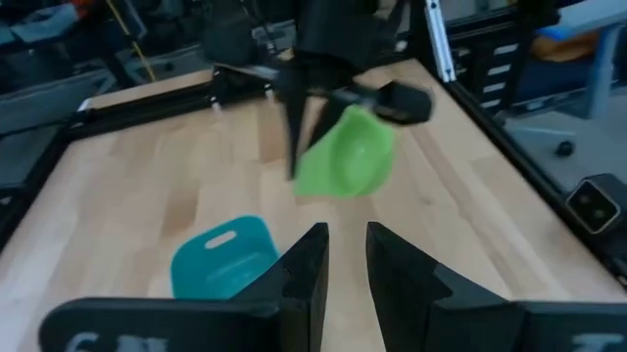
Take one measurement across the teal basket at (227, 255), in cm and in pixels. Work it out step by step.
Physical size ≈ 10.7 cm
Opposite edges: (172, 287), (271, 238)
Size in pixels = √((271 - 172)² + (287 - 238)²) = 110 px
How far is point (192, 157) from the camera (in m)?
0.533
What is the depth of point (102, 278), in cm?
39.1
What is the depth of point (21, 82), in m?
2.994
